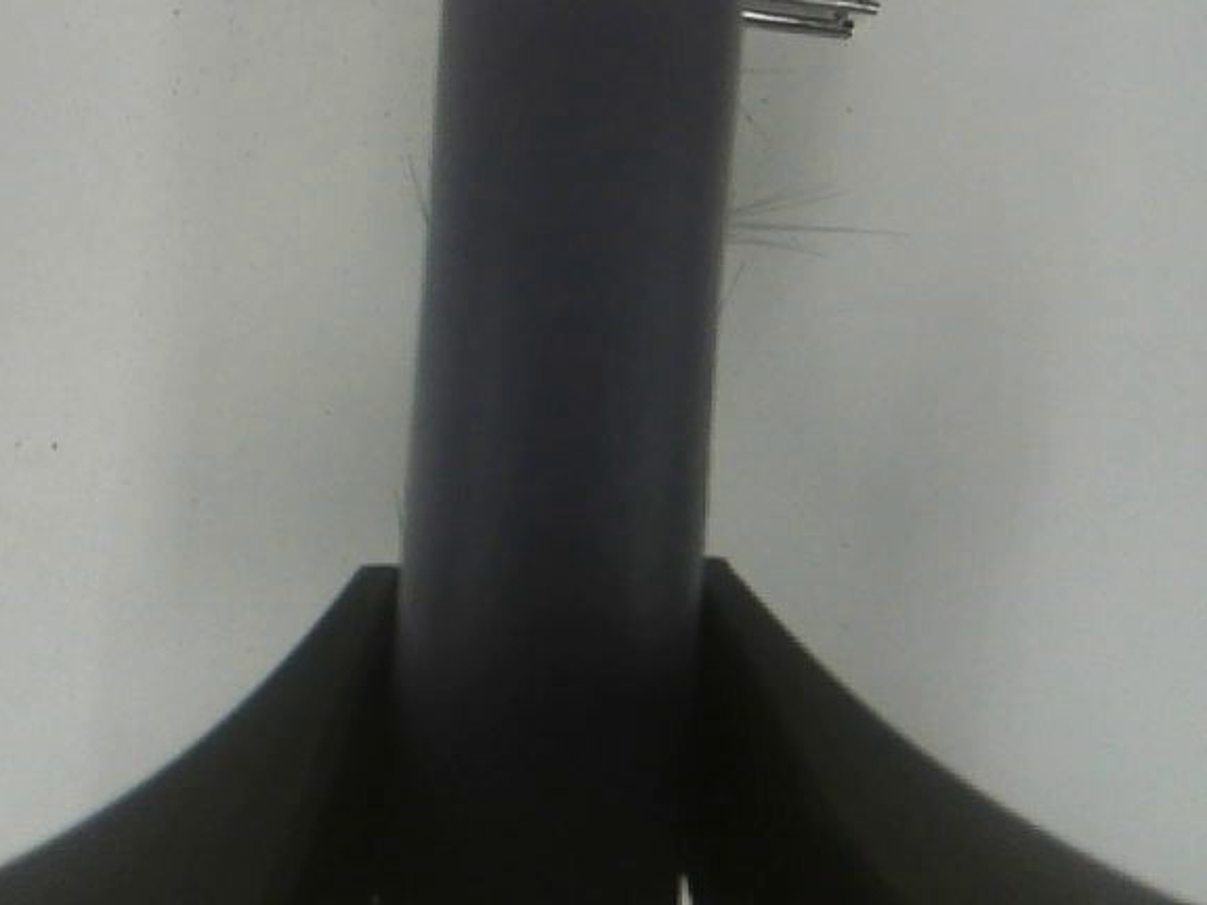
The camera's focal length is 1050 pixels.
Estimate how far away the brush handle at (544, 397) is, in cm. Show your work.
Actual size ≈ 2.8 cm
Edge pixels: (416, 388), (711, 409)
Size in pixels = sqrt((711 - 416)^2 + (409 - 388)^2) = 296 px
Depth = focal length * actual size / size in pixels = 1050 * 2.8 / 296 = 9.9 cm
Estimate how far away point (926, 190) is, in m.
0.223
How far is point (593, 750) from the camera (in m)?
0.092
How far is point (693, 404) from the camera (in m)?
0.099
